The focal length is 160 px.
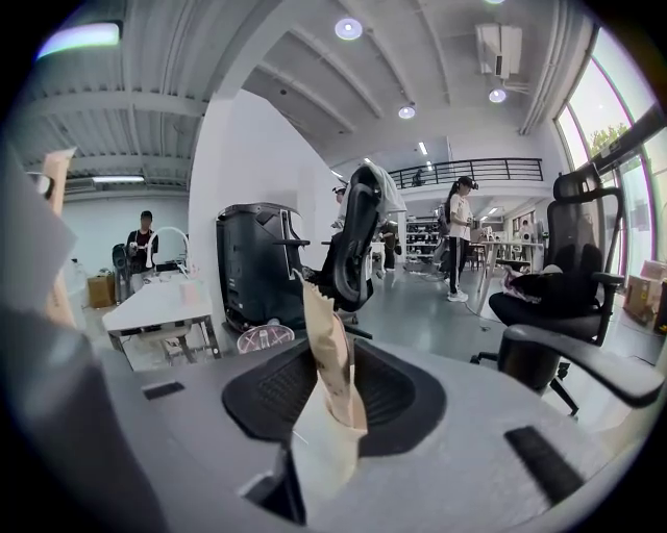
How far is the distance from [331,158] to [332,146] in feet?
2.26

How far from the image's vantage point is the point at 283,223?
124.9 cm

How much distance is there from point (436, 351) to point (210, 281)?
1827mm

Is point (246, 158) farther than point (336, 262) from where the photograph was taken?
Yes

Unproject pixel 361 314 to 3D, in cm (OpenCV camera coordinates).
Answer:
(25.0, 52.1, 148.9)

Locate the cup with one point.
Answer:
(266, 338)

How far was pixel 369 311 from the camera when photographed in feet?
5.13

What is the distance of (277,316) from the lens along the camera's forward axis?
3.891ft

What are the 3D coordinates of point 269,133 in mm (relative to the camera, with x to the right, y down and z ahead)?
(-1176, -2281, 2197)

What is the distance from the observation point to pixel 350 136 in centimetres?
542.7

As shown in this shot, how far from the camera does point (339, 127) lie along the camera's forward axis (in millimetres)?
4988

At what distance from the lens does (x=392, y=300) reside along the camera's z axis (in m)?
1.87

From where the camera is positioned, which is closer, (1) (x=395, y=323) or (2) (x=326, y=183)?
(1) (x=395, y=323)

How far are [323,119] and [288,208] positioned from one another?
579.9 centimetres

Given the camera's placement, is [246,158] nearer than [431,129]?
Yes

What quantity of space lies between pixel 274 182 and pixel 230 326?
7.392 ft

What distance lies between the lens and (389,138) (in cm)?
505.0

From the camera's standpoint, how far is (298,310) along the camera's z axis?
132.5cm

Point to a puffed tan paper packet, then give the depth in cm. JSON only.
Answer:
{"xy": [328, 359], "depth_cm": 8.1}
